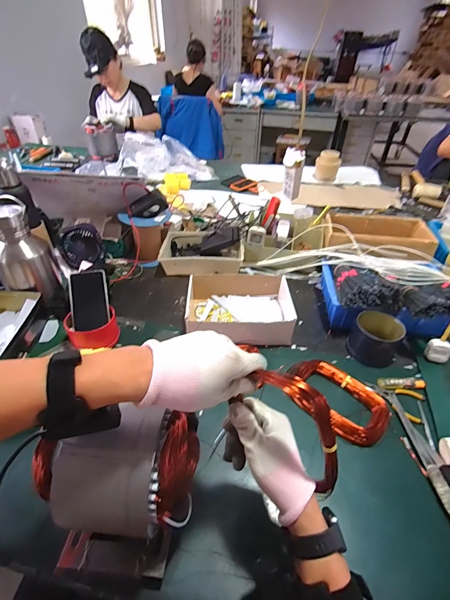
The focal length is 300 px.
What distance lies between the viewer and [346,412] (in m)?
0.570

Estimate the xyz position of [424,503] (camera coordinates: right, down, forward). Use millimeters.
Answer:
(301, 307, 458)

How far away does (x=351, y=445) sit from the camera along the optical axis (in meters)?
0.527

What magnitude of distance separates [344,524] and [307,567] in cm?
19.4

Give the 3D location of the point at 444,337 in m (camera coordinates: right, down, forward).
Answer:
(0.467, 0.081, 0.645)

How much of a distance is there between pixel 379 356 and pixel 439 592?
359 millimetres

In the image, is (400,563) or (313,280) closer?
(400,563)

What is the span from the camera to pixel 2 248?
0.683m

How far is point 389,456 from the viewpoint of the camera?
0.510 meters

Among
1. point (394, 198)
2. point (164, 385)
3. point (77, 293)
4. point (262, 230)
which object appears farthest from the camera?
point (394, 198)

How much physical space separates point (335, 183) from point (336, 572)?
5.015 feet

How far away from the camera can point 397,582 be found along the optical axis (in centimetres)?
40.2

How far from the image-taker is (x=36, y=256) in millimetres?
696

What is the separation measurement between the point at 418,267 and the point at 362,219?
0.257 m

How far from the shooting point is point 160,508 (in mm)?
323

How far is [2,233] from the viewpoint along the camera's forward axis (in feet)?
2.133

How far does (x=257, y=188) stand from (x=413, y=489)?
4.111ft

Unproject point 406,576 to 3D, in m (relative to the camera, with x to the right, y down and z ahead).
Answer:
(0.243, 0.370, 0.405)

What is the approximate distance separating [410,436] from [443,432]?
0.204ft

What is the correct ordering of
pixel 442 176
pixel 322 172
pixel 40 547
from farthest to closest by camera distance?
pixel 442 176 > pixel 322 172 > pixel 40 547

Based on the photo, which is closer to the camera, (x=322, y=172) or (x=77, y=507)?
(x=77, y=507)

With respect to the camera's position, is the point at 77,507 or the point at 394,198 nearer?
the point at 77,507

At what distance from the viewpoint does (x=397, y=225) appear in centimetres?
89.4
